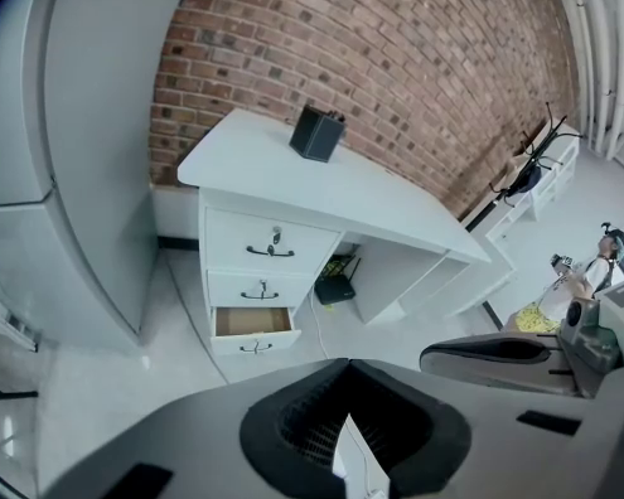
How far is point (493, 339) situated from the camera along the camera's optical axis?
9.3 cm

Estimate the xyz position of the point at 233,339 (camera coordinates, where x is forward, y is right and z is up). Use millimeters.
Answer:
(549, -251, -274)

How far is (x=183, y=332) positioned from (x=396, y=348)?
1.146 meters

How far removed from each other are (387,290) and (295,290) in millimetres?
556

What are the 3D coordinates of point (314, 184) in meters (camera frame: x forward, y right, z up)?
(0.385, 0.003, 0.133)

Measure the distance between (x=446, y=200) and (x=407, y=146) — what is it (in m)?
0.663

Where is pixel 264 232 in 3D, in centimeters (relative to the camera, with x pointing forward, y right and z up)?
(42.1, -10.5, 3.8)

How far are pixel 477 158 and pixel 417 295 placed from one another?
3.502 ft

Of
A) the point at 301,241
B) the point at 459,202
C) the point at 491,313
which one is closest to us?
the point at 301,241

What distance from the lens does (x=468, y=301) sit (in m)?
1.215

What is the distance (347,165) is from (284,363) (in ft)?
2.740

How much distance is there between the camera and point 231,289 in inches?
21.12

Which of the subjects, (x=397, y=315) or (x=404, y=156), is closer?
(x=404, y=156)

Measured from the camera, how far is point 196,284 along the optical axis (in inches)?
34.76

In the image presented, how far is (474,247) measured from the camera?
70.3 centimetres

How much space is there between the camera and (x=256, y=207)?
1.214ft

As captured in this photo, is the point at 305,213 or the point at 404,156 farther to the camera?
the point at 404,156

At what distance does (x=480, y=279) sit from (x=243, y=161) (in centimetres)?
169.9

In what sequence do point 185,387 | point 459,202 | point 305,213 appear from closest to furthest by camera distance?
1. point 305,213
2. point 185,387
3. point 459,202

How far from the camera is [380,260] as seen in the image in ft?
3.311

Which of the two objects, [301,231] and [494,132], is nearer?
[301,231]

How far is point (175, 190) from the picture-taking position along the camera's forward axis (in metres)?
0.784

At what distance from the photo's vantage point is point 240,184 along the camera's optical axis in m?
0.284
